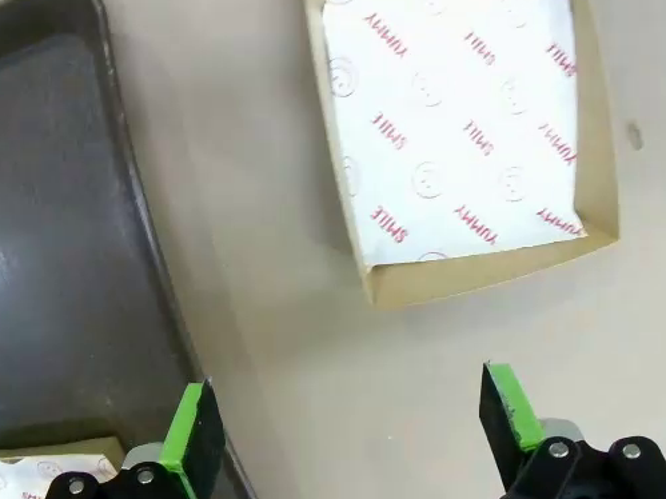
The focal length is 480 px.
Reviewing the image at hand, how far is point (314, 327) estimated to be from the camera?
0.235 m

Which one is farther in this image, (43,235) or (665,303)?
(665,303)

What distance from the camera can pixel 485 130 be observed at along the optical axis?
0.220 metres

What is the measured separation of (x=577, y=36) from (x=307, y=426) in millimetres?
241

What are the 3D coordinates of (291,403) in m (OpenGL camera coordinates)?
(-0.022, -0.080, -0.243)

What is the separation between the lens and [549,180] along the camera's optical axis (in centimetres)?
22.8

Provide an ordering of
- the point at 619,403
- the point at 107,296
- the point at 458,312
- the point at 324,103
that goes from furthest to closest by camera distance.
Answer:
1. the point at 619,403
2. the point at 458,312
3. the point at 107,296
4. the point at 324,103

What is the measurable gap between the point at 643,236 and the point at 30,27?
348 mm

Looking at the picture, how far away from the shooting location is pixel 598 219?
0.716ft

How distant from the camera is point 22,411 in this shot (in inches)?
8.95

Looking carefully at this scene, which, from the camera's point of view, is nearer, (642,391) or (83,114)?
(83,114)

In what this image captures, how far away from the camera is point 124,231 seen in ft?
0.694

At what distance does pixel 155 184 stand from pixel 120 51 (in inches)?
2.58

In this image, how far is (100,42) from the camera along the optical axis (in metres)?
0.175

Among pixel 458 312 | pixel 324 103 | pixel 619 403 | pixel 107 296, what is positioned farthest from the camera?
pixel 619 403

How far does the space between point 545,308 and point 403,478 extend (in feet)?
0.421

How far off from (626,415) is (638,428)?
23 mm

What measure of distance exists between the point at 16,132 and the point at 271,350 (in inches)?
6.62

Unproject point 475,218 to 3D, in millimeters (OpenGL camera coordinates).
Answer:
(70, 15, -229)

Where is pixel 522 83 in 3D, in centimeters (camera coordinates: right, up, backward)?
(9.3, 8.2, -21.5)

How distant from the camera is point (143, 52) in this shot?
198 millimetres

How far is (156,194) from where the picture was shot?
0.700ft

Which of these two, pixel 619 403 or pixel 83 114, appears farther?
pixel 619 403
